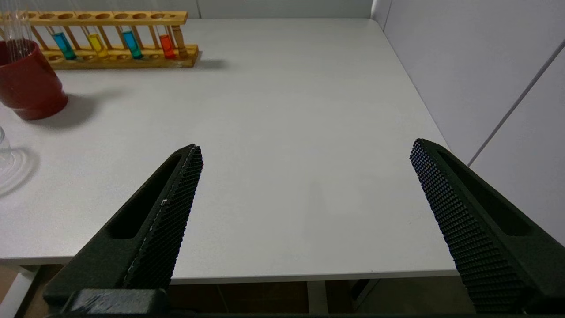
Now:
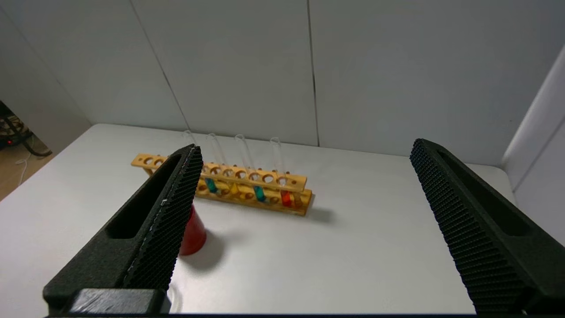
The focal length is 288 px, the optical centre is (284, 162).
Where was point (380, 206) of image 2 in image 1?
[272, 53]
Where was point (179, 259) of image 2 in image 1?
[27, 123]
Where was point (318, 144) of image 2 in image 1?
[199, 15]
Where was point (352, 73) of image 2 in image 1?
out of view
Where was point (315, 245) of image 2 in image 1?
[208, 86]
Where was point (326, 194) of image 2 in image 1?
[215, 50]
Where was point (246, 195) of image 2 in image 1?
[118, 57]
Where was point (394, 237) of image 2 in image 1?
[289, 70]
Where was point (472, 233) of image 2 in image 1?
on the gripper
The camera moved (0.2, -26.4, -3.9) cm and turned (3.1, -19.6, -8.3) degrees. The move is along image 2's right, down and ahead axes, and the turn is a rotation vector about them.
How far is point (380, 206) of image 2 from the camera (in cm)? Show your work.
Same point in image 1: (272, 53)
Lens distortion: small
Without the rotation = (272, 53) rotated by (-3.1, 19.6, 8.3) degrees = (388, 72)
Parallax in y = 72 - 206 = -134 px
Pixels from centre = 72 - 162 = -90 px
Depth = (focal length × move down - pixels from centre × move ahead) / parallax = (288 × (-26.4) - (-90) × (-3.9)) / (-134) = (-7603.2 - 351) / (-134) = -7954.2 / (-134) = 59.4 cm
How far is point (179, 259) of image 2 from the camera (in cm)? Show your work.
Same point in image 1: (27, 123)
Lens distortion: small
Without the rotation = (27, 123) rotated by (-3.1, 19.6, 8.3) degrees = (173, 122)
Parallax in y = 122 - 259 = -137 px
Pixels from centre = 122 - 162 = -40 px
Depth = (focal length × move down - pixels from centre × move ahead) / parallax = (288 × (-26.4) - (-40) × (-3.9)) / (-137) = (-7603.2 - 156) / (-137) = -7759.2 / (-137) = 56.6 cm
